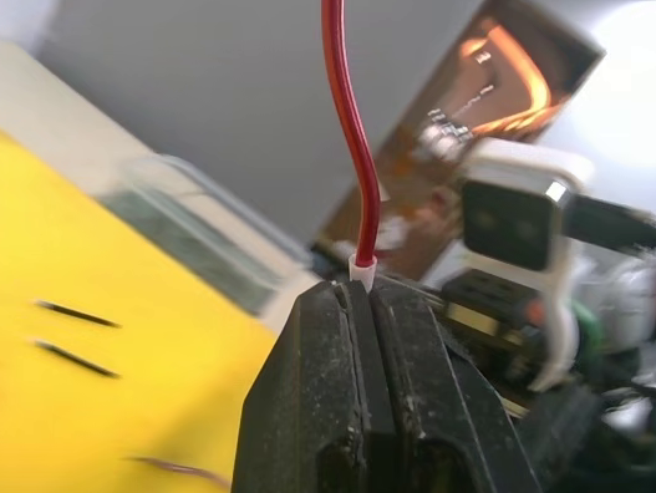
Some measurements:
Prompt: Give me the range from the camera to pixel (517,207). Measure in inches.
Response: 7.7

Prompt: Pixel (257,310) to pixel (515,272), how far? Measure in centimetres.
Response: 31.0

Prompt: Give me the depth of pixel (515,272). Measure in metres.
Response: 0.218

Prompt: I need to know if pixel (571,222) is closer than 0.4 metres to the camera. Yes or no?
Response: yes

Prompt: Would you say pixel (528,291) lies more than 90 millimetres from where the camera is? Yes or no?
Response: yes

